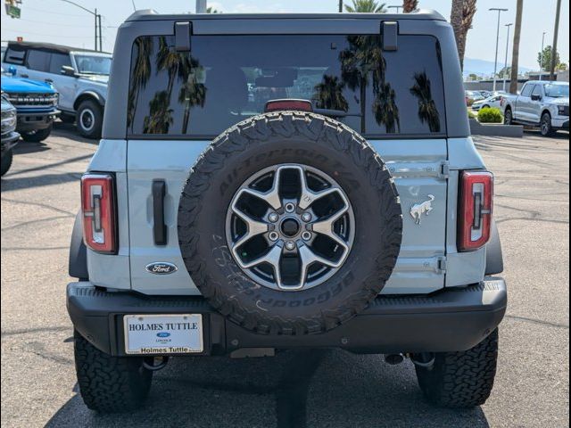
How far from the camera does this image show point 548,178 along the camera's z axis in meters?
12.9

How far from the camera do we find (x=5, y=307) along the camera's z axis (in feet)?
17.1

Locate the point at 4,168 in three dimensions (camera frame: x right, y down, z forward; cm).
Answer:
(-432, -71, 1088)

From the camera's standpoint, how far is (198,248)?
9.10ft

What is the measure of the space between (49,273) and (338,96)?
3863 mm

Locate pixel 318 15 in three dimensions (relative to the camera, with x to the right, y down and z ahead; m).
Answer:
(0.15, -0.90, 3.19)

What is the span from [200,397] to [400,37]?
6.92 feet

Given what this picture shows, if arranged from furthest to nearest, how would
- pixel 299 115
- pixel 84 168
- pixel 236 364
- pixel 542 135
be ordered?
pixel 542 135
pixel 84 168
pixel 236 364
pixel 299 115

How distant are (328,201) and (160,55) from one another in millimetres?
1052

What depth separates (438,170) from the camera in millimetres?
3092

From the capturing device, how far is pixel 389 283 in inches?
124

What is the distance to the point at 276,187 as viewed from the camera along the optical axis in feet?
9.12

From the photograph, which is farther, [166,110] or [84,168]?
[84,168]

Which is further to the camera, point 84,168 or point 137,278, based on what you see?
point 84,168

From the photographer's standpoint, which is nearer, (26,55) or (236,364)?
(236,364)

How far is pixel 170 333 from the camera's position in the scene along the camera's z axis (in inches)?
119

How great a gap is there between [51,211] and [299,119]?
6.72 m

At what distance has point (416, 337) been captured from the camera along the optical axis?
305 centimetres

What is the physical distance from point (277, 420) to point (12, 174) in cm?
939

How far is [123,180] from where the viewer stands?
122 inches

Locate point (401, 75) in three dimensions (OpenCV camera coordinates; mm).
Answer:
(523, -628, 3199)

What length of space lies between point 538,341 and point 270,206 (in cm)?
266

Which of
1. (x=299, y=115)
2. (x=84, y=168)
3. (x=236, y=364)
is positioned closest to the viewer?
(x=299, y=115)
